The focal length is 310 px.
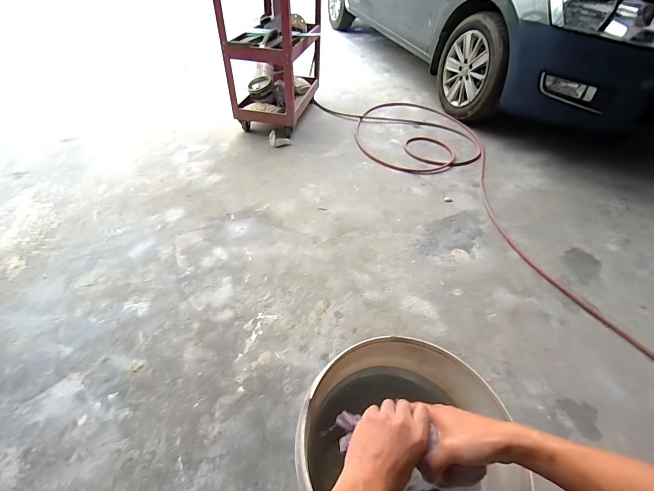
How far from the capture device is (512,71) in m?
1.59

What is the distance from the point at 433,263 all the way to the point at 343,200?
1.541ft

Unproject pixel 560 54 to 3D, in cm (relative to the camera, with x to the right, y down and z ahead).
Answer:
(113.8, -93.0, 150.5)

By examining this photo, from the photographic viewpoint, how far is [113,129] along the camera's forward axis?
1722mm

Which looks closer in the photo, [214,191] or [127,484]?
[127,484]

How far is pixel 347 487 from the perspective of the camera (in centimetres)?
32.3

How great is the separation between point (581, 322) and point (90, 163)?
2.11 meters

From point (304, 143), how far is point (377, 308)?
1.07 metres

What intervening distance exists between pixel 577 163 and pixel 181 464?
84.18 inches

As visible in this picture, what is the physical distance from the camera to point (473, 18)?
1.78m

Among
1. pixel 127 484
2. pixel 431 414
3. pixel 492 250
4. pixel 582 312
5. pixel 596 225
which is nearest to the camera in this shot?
pixel 431 414

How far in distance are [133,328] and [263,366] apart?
0.40 metres

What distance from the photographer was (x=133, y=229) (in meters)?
1.18

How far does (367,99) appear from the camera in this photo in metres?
2.21

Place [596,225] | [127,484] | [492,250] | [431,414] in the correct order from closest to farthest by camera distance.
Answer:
[431,414], [127,484], [492,250], [596,225]

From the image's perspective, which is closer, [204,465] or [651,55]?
[204,465]

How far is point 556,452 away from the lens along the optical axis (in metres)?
0.32

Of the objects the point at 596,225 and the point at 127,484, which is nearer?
the point at 127,484

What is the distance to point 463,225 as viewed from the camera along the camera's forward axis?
128.8 centimetres

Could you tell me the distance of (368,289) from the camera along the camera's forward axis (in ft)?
3.39

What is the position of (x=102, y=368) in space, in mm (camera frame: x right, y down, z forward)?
(-587, 321, 809)

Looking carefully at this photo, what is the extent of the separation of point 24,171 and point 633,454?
7.625 ft

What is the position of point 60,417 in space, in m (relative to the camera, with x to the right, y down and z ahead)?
(-0.622, 0.401, 0.722)
